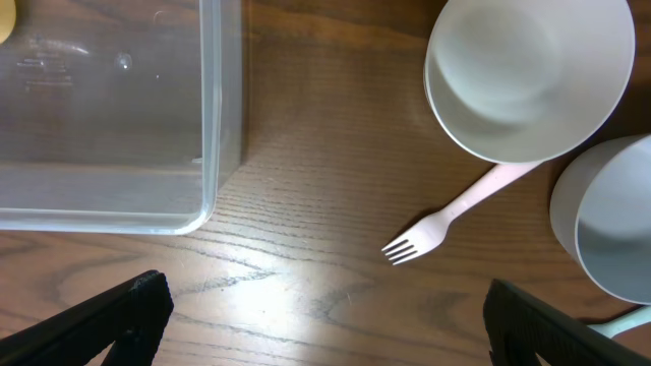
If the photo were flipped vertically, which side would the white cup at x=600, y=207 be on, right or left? right
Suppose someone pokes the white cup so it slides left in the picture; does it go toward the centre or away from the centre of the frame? toward the centre
